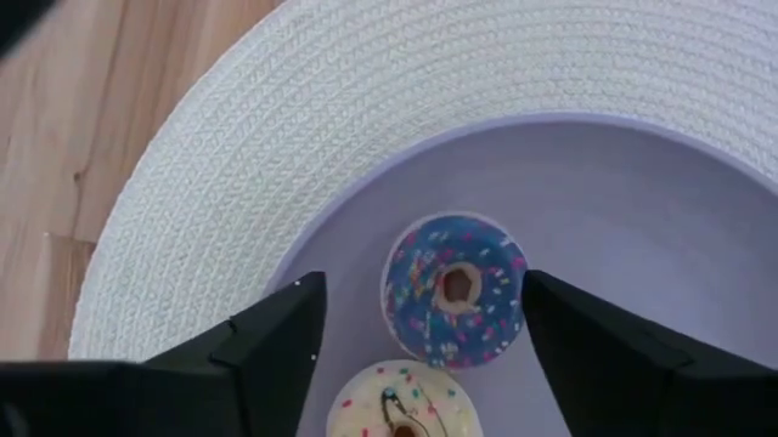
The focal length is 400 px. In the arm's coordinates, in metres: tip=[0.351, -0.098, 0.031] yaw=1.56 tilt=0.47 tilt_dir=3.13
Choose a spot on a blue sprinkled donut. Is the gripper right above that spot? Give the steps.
Blue sprinkled donut: at (454, 289)
Going straight down, the gripper lands at: (425, 290)
Offset right in the image ≈ 0.009 m
Offset up in the image ≈ 0.000 m
Image right, in the arm's axes = (cos(yaw), sin(yaw)) = (cos(1.56), sin(1.56)) = (0.011, 1.000)
Image up, in the arm's axes = (-sin(yaw), cos(yaw)) = (-1.000, 0.011)
Move = offset right × image right + offset up × image up = 0.009 × (0.011, 1.000) + 0.000 × (-1.000, 0.011) = (0.000, 0.009) m
Goal = tip + move = (0.351, -0.098) + (0.000, 0.009) = (0.351, -0.089) m
Distance to move = √(0.000² + 0.009²) = 0.009 m
Lined up (within 0.02 m)? 0.009 < 0.02, so yes
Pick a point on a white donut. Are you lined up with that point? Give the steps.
White donut: at (392, 404)
Going straight down, the gripper lands at: (425, 290)
Offset right in the image ≈ -0.011 m
Offset up in the image ≈ -0.035 m
Image right, in the arm's axes = (cos(yaw), sin(yaw)) = (cos(1.56), sin(1.56)) = (0.011, 1.000)
Image up, in the arm's axes = (-sin(yaw), cos(yaw)) = (-1.000, 0.011)
Move = offset right × image right + offset up × image up = -0.011 × (0.011, 1.000) + (-0.035) × (-1.000, 0.011) = (0.035, -0.011) m
Goal = tip + move = (0.351, -0.098) + (0.035, -0.011) = (0.386, -0.109) m
Distance to move = √(0.035² + (-0.011)²) = 0.037 m
Lined up (within 0.02 m)? 0.037 ≥ 0.02, so no
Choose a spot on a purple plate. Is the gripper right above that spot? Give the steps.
Purple plate: at (643, 231)
Going straight down, the gripper lands at: (425, 290)
Offset right in the image ≈ 0.074 m
Offset up in the image ≈ 0.019 m
Image right, in the arm's axes = (cos(yaw), sin(yaw)) = (cos(1.56), sin(1.56)) = (0.011, 1.000)
Image up, in the arm's axes = (-sin(yaw), cos(yaw)) = (-1.000, 0.011)
Move = offset right × image right + offset up × image up = 0.074 × (0.011, 1.000) + 0.019 × (-1.000, 0.011) = (-0.018, 0.074) m
Goal = tip + move = (0.351, -0.098) + (-0.018, 0.074) = (0.333, -0.024) m
Distance to move = √((-0.018)² + 0.074²) = 0.076 m
Lined up (within 0.02 m)? 0.076 ≥ 0.02, so no
